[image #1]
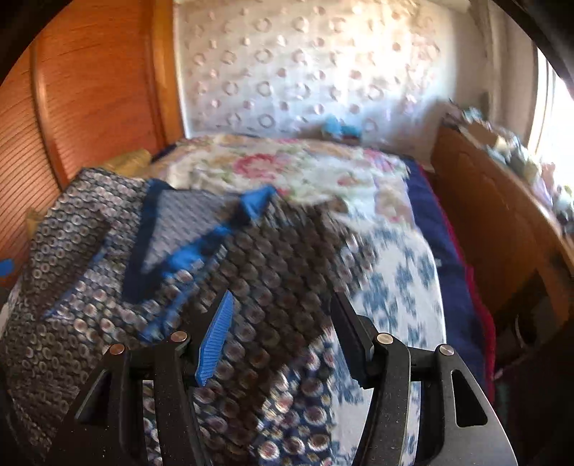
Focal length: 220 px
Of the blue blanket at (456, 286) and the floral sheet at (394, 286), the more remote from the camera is the blue blanket.
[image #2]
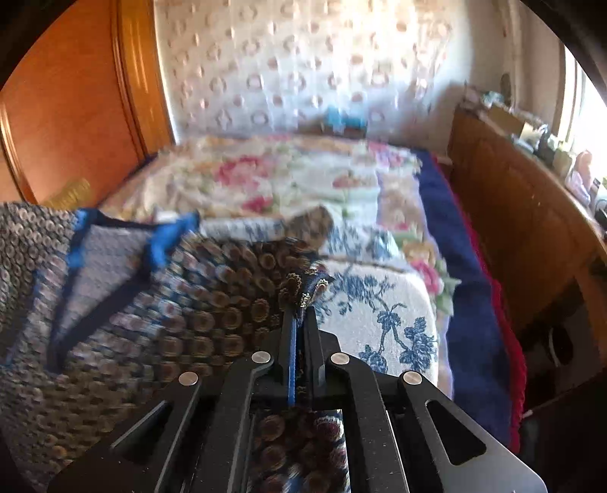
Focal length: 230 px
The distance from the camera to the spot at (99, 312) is 16.0 centimeters.
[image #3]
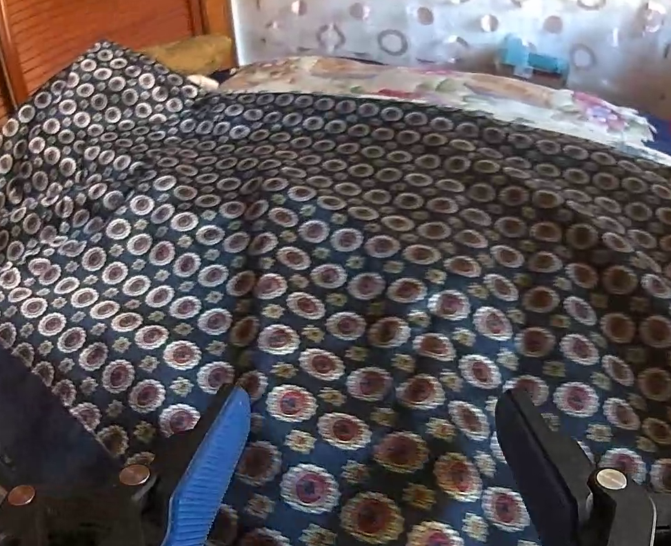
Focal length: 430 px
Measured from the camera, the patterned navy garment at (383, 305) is 17.5 centimeters away.
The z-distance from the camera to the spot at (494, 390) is 14.0 centimeters.
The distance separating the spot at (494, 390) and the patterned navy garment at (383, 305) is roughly 5.8 centimeters.
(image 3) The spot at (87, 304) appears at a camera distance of 19.1 centimeters.
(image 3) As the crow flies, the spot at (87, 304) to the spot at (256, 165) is 14.7 centimeters.
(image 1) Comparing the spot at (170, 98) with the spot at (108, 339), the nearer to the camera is the spot at (108, 339).
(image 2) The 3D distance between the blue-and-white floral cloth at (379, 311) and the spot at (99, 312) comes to 25.3 centimeters.
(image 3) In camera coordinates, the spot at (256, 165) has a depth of 28.3 centimeters.
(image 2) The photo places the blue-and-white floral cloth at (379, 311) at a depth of 16.4 centimeters.
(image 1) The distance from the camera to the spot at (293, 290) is 20.1 centimeters.
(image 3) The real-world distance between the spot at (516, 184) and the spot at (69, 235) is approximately 28.4 centimeters.
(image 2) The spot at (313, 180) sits 83.3 centimeters from the camera.
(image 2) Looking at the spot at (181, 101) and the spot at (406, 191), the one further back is the spot at (181, 101).
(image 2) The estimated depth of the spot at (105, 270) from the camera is 20.1 centimeters.
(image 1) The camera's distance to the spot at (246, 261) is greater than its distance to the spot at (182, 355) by 16.1 centimeters.
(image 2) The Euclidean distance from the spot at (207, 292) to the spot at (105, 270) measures 15.2 centimeters.
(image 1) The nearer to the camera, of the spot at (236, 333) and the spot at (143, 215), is the spot at (236, 333).
